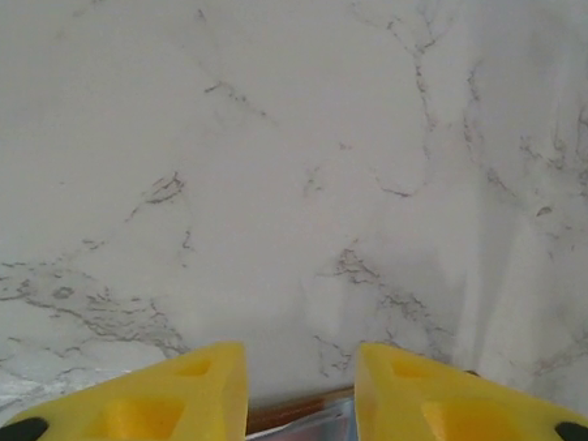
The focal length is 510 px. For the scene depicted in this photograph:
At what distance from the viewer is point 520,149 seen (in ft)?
0.874

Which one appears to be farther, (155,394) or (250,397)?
(250,397)

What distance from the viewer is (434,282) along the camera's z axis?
0.835ft

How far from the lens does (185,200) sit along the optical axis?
0.563ft

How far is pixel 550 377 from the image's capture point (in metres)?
0.349

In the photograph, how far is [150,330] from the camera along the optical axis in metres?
0.177

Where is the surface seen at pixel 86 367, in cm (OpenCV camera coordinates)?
(-6.8, 4.8, 16.7)

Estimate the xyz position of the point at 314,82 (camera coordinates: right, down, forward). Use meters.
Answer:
(0.008, -0.051, 0.187)

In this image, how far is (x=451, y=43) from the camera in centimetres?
22.0

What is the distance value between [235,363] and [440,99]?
0.178 meters

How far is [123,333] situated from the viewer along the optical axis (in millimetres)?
171

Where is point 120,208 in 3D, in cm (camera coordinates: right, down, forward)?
(-5.4, -0.4, 16.0)

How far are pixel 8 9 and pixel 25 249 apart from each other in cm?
6.6

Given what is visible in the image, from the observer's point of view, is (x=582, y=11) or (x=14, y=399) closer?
(x=14, y=399)

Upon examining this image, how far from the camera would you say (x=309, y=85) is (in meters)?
0.187

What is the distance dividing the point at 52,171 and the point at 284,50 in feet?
0.283

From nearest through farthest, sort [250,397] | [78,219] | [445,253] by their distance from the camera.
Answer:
1. [78,219]
2. [250,397]
3. [445,253]

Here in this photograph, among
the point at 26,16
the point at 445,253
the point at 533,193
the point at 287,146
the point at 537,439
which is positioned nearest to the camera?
the point at 537,439

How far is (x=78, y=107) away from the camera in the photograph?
0.481 feet

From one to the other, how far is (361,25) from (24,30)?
0.116 metres

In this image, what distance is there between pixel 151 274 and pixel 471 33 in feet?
0.562

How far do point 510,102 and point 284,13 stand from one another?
0.448 ft

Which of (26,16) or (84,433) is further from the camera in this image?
(26,16)
